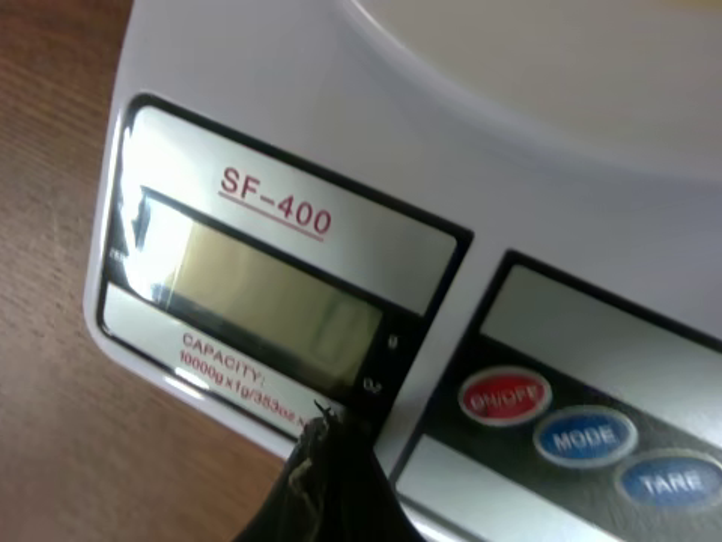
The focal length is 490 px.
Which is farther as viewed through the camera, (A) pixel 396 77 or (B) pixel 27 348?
(B) pixel 27 348

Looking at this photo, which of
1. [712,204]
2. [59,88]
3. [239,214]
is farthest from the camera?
[59,88]

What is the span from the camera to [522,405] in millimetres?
84

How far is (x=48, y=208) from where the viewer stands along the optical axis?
0.13 metres

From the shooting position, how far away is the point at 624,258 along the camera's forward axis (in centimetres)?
7.4

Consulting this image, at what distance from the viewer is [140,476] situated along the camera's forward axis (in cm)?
13.4

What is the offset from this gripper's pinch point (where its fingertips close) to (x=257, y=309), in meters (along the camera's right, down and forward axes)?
(-0.016, -0.026, 0.000)

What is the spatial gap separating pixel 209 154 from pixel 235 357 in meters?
0.04

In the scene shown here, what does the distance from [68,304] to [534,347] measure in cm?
12.0

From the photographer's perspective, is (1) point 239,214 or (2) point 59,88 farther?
(2) point 59,88

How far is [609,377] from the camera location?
79mm

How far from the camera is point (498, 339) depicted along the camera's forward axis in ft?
0.27

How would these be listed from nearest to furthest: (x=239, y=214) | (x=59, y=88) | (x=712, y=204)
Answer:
(x=712, y=204)
(x=239, y=214)
(x=59, y=88)

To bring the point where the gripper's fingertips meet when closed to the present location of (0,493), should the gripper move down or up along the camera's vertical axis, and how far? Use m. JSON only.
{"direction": "down", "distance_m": 0.037}

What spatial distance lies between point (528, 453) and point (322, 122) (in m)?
0.07

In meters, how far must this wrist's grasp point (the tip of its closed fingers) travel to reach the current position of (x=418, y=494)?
0.02

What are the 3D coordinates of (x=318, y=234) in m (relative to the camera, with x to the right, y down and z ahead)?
(-0.008, -0.007, 0.087)

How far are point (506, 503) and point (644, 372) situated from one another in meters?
0.04

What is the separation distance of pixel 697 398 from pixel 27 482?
177mm

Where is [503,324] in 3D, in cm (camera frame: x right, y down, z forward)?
(2.3, 0.9, 8.2)

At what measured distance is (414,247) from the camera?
8.3 cm

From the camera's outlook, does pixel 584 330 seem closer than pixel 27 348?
Yes

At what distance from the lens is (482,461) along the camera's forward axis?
0.09m

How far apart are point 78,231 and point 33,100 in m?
0.04

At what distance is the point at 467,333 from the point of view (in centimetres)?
8.4

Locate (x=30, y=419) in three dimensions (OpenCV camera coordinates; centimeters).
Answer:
(-9.9, 4.5, 14.2)

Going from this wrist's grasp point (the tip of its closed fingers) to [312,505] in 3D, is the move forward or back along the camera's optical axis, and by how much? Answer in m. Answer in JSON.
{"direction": "back", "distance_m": 0.034}
